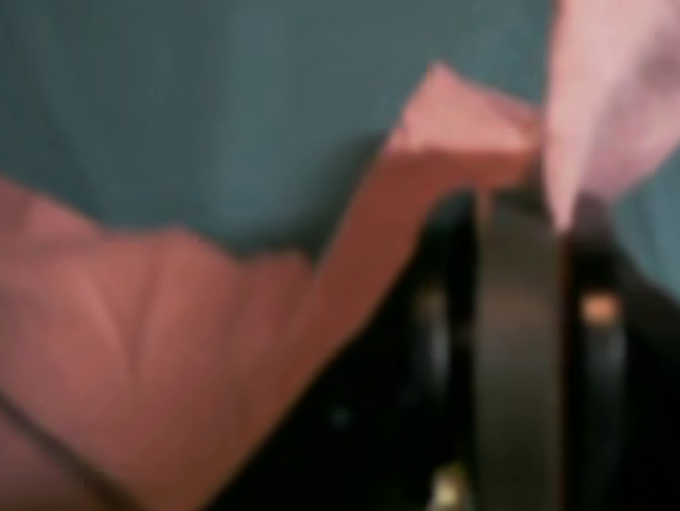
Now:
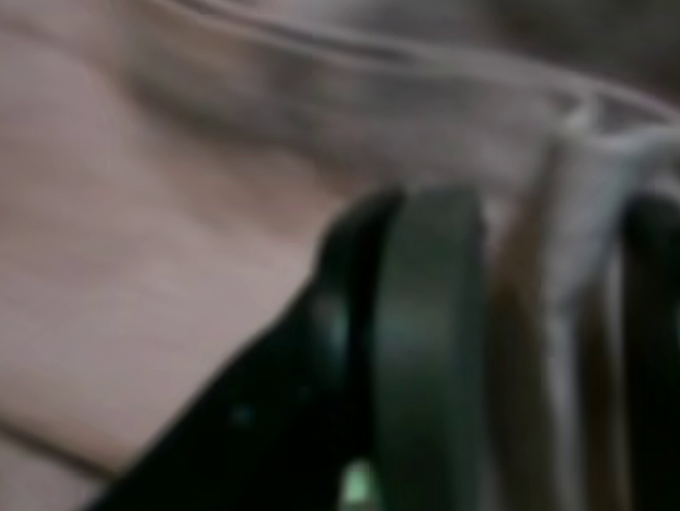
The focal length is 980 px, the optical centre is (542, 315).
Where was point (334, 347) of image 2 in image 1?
on the gripper
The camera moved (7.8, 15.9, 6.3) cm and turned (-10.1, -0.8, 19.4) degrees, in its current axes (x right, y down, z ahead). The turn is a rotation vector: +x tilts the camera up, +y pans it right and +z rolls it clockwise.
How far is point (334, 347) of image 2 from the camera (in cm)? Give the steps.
Same point in image 1: it moves with the camera, so can't triangulate
Depth ≈ 8.8 cm
